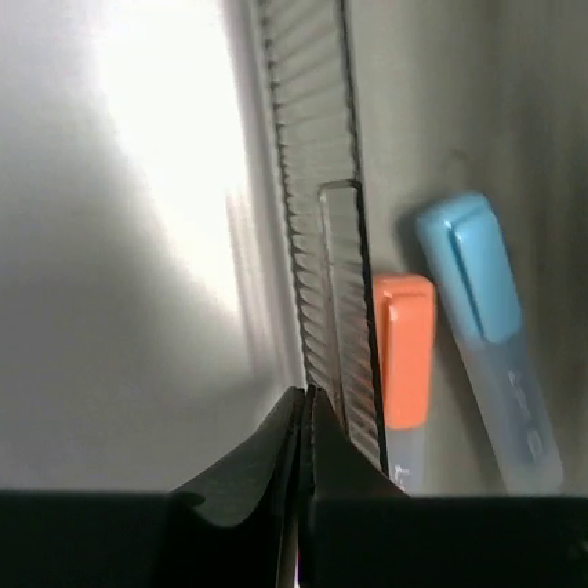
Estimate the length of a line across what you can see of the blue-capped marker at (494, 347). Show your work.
Real size ~ 2.1 cm
Edges: (463, 359), (523, 338)
Apparent size = sqrt((523 - 463)**2 + (359 - 338)**2) = 64 px
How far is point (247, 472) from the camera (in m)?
0.087
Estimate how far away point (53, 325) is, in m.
0.145
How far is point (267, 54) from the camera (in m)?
0.148
